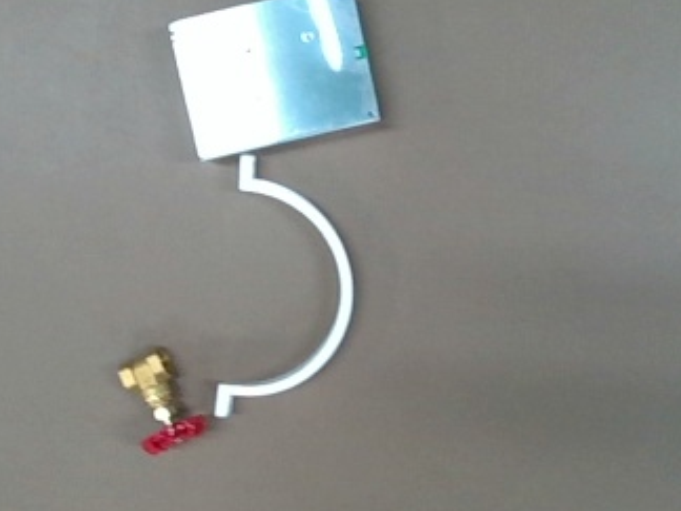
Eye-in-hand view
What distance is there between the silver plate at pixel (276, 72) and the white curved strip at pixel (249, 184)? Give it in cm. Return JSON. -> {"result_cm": 8.3}
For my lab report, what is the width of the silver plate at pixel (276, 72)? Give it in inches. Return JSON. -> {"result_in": 5.2}
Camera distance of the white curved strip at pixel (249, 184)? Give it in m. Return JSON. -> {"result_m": 0.600}
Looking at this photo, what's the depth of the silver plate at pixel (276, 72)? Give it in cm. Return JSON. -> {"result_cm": 57.2}
